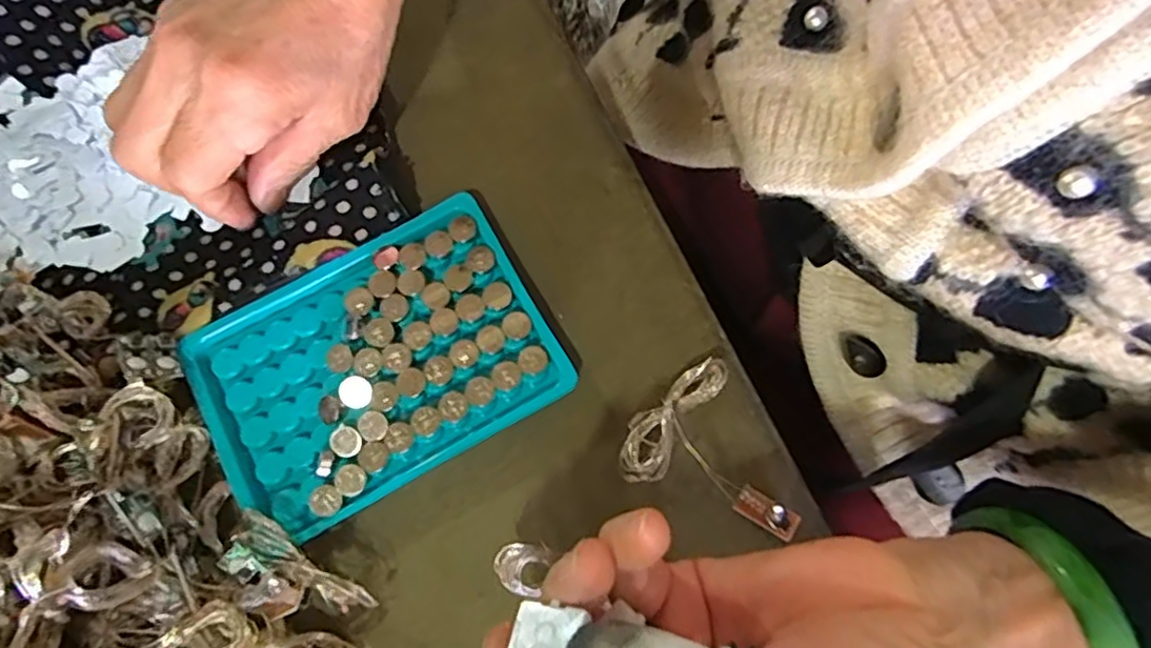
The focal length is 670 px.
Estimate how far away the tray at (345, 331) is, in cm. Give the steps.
Endpoints: (218, 460), (530, 283)
Real span ≈ 13.9 cm
Apparent span = √((530 - 218)² + (460 - 283)²) = 359 px
Distance from the camera = focal length × real span / apparent span = 670 × 13.9 / 359 = 25.9 cm
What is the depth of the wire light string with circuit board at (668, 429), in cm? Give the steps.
Endpoints: (701, 360), (789, 543)
Real span ≈ 7.5 cm
Apparent span = √((789 - 701)² + (543 - 360)²) = 203 px
Distance from the camera = focal length × real span / apparent span = 670 × 7.5 / 203 = 24.8 cm
